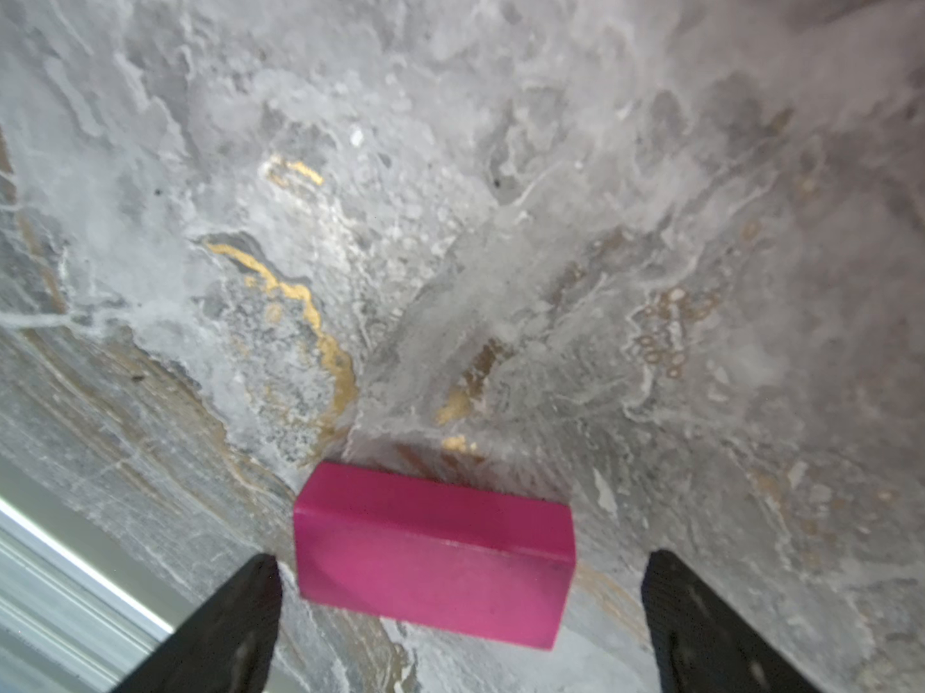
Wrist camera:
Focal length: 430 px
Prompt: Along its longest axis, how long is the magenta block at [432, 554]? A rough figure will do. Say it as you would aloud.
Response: Fifty-nine millimetres

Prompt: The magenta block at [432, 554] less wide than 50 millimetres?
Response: Yes

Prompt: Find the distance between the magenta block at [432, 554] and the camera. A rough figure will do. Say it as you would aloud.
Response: Eighty-nine millimetres

